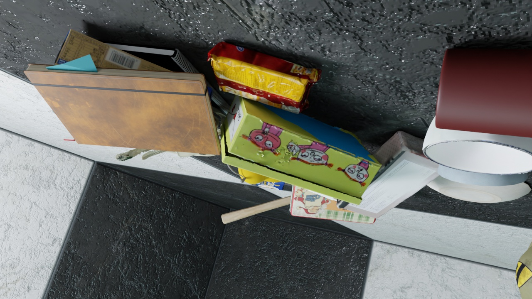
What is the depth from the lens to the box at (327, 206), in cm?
89.1
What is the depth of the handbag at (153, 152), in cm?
70.4
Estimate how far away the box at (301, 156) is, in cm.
57.2
